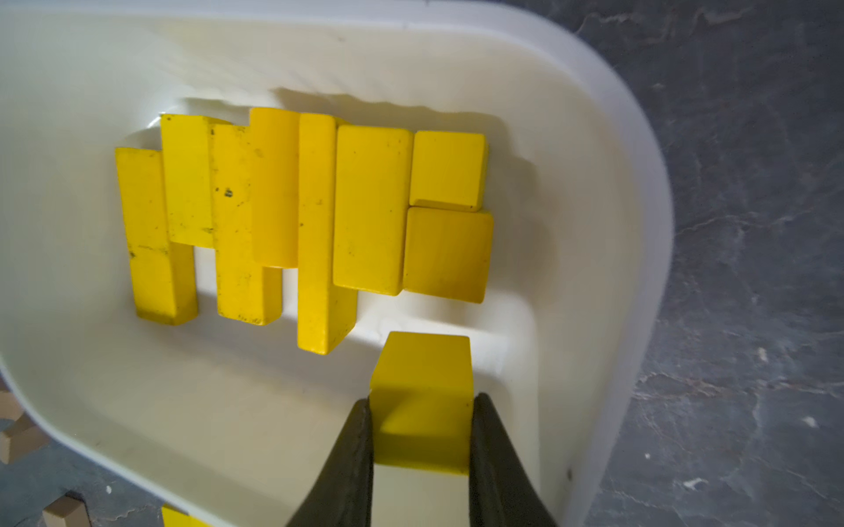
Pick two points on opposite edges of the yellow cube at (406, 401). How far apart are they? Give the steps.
Actual span ≈ 3.0 cm
Opposite edges: (369, 399), (473, 406)
Span in the image = sqrt((473 - 369)^2 + (406 - 399)^2) = 104 px
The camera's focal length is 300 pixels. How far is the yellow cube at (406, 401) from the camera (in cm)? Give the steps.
Distance from the camera = focal length * actual span / span in the image = 300 * 3.0 / 104 = 8.7 cm
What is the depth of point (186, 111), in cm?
15.3
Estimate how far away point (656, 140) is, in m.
0.11
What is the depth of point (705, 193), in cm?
11.0
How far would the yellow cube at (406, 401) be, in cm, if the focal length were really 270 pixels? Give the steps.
Distance from the camera = focal length * actual span / span in the image = 270 * 3.0 / 104 = 7.8 cm
